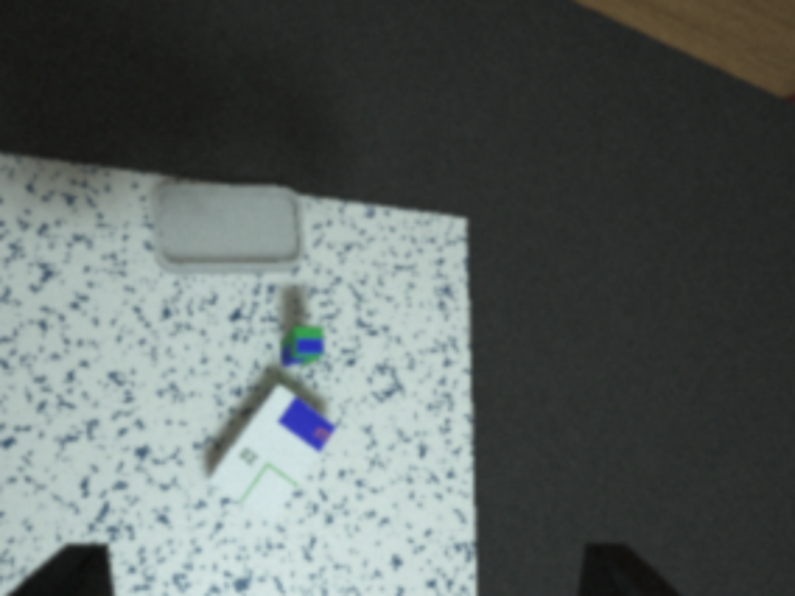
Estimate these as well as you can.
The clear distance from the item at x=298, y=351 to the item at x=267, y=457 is 15 mm.
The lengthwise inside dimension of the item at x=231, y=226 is 93 mm.
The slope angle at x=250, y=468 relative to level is 0 deg.
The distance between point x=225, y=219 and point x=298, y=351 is 119 mm.
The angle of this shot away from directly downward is 25 deg.
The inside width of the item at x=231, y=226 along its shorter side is 52 mm.
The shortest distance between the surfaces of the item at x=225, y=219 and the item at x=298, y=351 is 48 mm.
